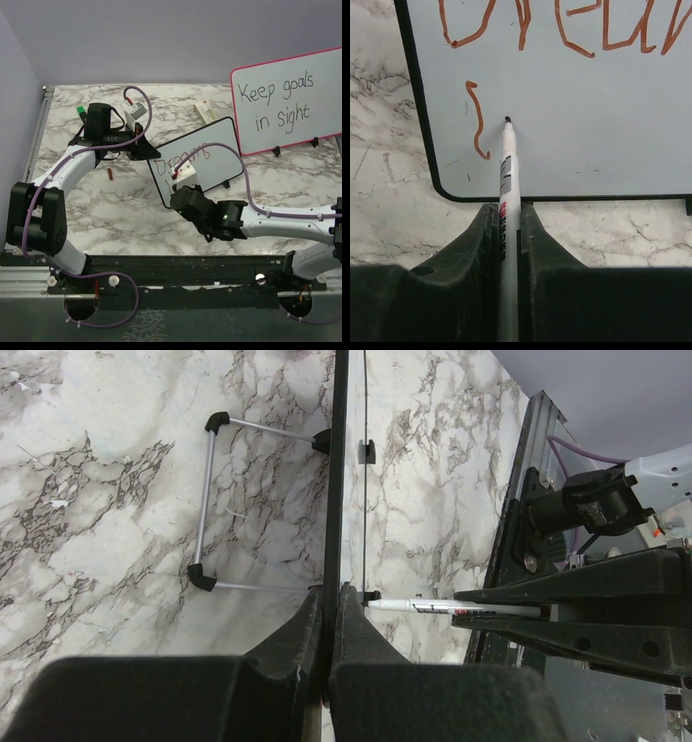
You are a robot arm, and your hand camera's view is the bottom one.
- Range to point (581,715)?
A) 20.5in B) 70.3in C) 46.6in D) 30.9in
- A
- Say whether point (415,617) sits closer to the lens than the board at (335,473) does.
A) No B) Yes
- A
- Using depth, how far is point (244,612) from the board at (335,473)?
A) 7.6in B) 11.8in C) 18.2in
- A
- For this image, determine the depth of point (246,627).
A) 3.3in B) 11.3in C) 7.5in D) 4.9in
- B
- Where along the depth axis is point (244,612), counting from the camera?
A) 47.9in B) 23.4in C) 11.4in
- C
